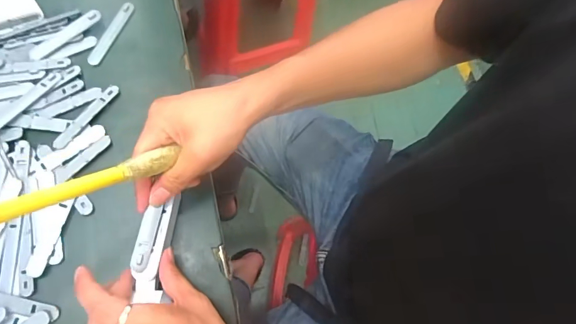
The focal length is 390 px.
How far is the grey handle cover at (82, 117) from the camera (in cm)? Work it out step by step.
Endpoints: (54, 149), (117, 86)
True size ≈ 9.8 cm
Apparent size = √((117 − 54)² + (149 − 86)²) = 89 px
Depth = focal length × true size / apparent size = 390 × 9.8 / 89 = 42.9 cm
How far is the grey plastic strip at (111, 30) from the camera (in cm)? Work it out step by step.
Endpoints: (131, 2), (90, 66)
True size ≈ 9.1 cm
Apparent size = √((131 − 90)² + (66 − 2)²) = 76 px
Depth = focal length × true size / apparent size = 390 × 9.1 / 76 = 46.7 cm
